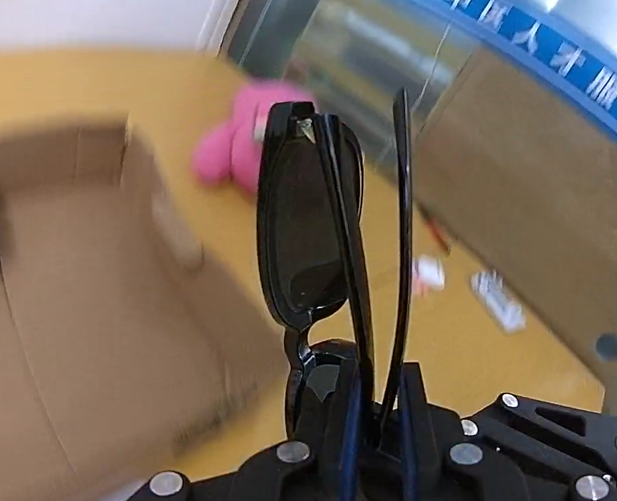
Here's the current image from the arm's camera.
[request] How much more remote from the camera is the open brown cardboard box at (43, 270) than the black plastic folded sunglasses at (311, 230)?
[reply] 207 mm.
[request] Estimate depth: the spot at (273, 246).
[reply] 126 mm.
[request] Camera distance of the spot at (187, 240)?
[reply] 352 mm.
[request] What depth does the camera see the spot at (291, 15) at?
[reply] 905 mm.
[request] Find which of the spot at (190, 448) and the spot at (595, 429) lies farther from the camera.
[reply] The spot at (190, 448).
